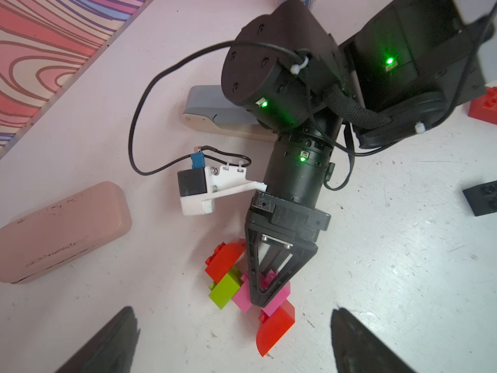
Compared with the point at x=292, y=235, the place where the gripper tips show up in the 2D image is lower.
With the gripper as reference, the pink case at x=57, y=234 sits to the left.
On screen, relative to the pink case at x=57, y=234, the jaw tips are lower.
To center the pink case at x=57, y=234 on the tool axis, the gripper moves 0.209 m left and 0.072 m down.
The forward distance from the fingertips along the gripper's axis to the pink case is 0.156 m.
